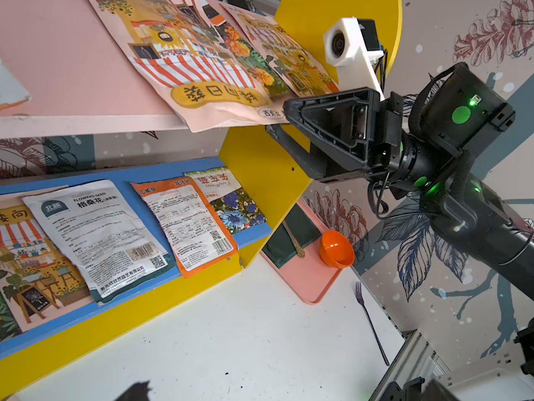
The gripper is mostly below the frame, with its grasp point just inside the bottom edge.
hand lateral shift for the white packet near [85, 216]: left 27 centimetres
the white packet near [85, 216] distance from lens: 38 centimetres
